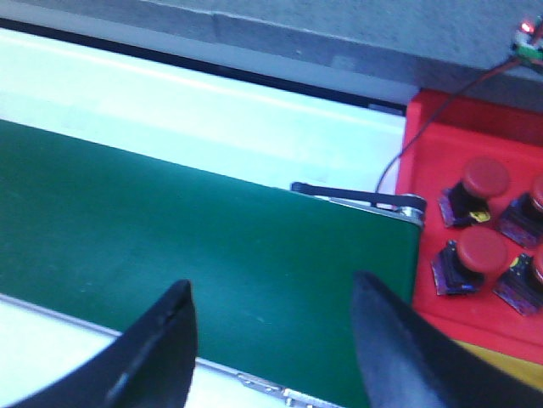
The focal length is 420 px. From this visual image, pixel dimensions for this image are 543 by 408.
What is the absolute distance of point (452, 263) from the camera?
0.35 metres

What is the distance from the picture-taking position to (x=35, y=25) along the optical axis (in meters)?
0.54

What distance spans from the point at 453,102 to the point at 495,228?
0.13m

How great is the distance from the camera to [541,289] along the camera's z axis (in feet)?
1.10

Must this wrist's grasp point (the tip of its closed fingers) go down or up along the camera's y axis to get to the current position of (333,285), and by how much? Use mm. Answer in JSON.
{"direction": "down", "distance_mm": 37}

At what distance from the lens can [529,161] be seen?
44.7 cm

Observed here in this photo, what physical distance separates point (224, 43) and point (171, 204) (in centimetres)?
20.0

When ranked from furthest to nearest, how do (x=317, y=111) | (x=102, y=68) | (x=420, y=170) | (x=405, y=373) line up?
1. (x=102, y=68)
2. (x=317, y=111)
3. (x=420, y=170)
4. (x=405, y=373)

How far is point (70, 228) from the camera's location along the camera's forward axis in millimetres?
343

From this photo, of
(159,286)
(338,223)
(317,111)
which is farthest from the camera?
(317,111)

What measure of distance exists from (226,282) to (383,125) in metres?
0.27

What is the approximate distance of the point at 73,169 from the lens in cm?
36.9

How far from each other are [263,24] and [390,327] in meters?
0.39

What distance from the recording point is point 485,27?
0.41 meters

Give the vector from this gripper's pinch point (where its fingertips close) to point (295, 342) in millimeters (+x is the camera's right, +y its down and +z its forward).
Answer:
(16, 74, 184)

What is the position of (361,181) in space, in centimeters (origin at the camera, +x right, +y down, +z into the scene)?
(9.7, -1.3, 44.0)

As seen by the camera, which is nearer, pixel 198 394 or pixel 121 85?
pixel 198 394

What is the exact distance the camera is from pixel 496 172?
35.3 centimetres

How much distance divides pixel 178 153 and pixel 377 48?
0.23m

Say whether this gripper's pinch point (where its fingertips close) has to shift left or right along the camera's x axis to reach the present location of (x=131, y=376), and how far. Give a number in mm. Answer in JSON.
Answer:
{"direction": "left", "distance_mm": 26}

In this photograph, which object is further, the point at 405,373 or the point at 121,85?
the point at 121,85

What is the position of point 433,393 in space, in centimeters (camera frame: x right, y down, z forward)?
(2.5, 3.0, 6.3)

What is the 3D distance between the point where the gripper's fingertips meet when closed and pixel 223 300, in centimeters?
20.7

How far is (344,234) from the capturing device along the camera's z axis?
0.34 m

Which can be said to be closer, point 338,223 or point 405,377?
point 405,377

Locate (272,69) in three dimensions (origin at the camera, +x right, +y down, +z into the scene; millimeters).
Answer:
(5, -144, 483)

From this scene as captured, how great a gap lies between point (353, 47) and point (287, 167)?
13.6cm
